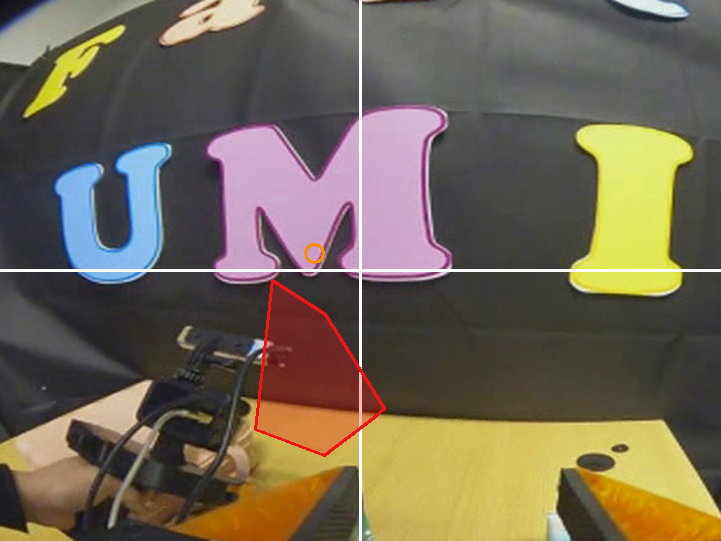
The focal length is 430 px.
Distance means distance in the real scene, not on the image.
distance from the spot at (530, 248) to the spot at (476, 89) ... 26.7 cm
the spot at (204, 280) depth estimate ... 68.3 cm
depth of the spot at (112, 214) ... 71.0 cm
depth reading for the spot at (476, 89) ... 51.6 cm
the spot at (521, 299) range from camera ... 54.5 cm
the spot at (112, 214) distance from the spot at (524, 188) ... 73.1 cm
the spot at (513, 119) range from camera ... 50.8 cm
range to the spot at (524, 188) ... 51.9 cm
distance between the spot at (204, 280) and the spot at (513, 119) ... 55.6 cm
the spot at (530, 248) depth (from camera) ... 52.9 cm
